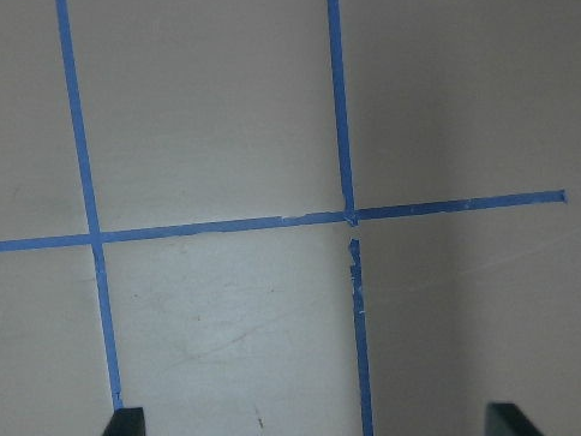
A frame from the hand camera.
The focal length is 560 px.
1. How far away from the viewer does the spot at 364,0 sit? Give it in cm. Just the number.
48.4
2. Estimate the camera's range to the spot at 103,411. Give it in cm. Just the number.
54.3
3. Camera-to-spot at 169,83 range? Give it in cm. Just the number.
49.7
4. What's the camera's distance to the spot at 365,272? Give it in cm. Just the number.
51.8
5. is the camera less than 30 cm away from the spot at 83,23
No.
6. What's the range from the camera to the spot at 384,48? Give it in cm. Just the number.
48.9
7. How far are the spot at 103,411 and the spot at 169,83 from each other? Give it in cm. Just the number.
32.4
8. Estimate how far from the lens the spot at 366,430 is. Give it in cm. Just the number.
54.0
